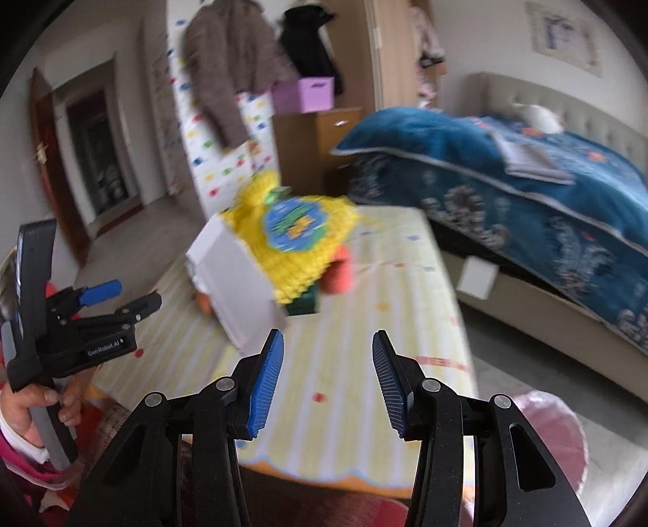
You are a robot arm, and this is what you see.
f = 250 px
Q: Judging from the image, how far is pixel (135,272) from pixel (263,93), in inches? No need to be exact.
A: 55 inches
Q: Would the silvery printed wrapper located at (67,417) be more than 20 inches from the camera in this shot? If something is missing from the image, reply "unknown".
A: unknown
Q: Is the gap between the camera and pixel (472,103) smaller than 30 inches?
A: no
